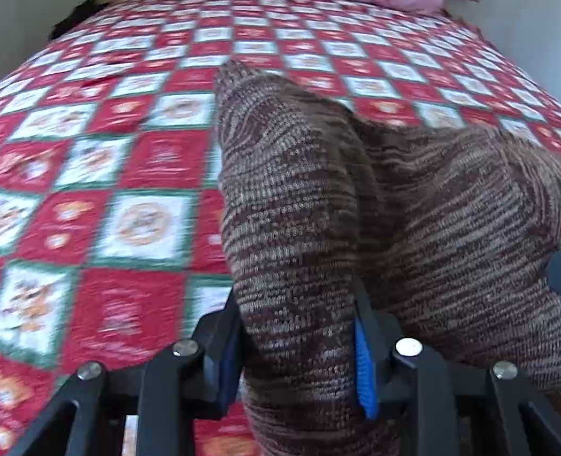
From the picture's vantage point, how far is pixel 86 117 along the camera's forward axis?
0.393m

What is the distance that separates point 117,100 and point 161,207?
24.8 centimetres

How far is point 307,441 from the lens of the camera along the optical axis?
3.60 inches

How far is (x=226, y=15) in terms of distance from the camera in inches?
29.26

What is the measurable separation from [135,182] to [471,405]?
0.334m

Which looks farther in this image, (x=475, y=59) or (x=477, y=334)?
(x=475, y=59)

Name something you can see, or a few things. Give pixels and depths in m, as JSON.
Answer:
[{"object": "brown knitted garment", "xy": [440, 213], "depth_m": 0.143}, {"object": "checked bedspread", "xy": [39, 186], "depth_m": 0.304}]

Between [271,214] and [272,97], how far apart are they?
0.065m

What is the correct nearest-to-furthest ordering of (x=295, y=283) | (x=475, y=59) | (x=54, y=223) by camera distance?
1. (x=295, y=283)
2. (x=54, y=223)
3. (x=475, y=59)

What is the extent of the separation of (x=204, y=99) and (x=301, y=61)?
233 millimetres

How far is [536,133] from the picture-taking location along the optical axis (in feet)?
1.553

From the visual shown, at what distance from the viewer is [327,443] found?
9.0 cm

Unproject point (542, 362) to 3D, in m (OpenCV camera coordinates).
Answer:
(0.113, 0.063, 0.100)

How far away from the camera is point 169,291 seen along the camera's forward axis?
24.0cm

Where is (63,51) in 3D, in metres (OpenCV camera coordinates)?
(-0.564, -0.431, 0.605)

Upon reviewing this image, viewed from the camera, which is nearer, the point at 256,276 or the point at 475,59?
the point at 256,276

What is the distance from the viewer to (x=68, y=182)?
1.022ft

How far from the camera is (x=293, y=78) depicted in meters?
0.481
